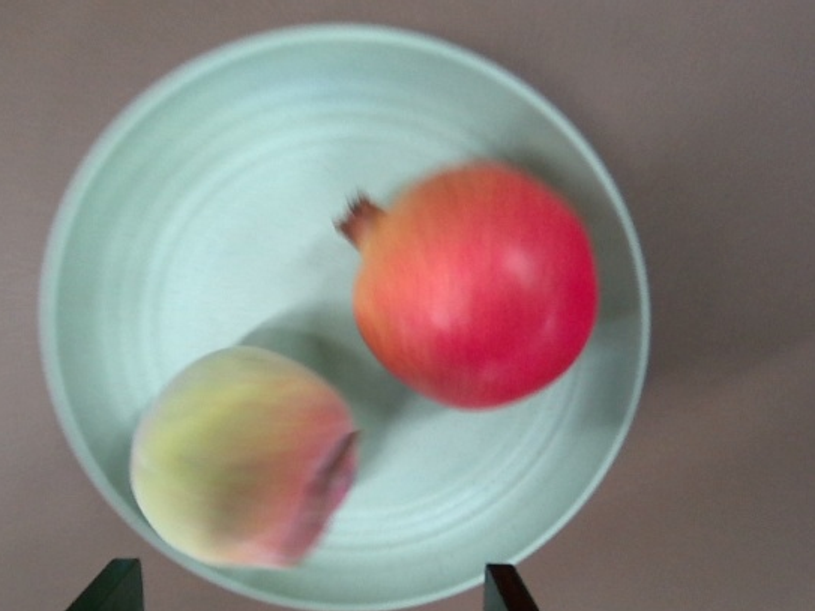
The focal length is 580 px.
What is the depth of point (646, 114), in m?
0.213
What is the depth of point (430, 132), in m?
0.209
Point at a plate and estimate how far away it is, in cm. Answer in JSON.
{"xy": [174, 225], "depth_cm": 22.5}
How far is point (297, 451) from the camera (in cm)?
18.0
